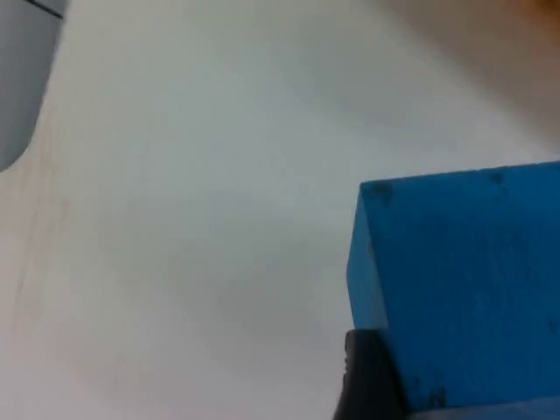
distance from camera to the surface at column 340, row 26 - 11.7 in
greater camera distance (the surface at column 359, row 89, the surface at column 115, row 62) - the surface at column 115, row 62
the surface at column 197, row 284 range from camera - 13.0 in
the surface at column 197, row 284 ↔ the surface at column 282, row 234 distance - 2.5 in
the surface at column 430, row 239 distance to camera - 4.1 in
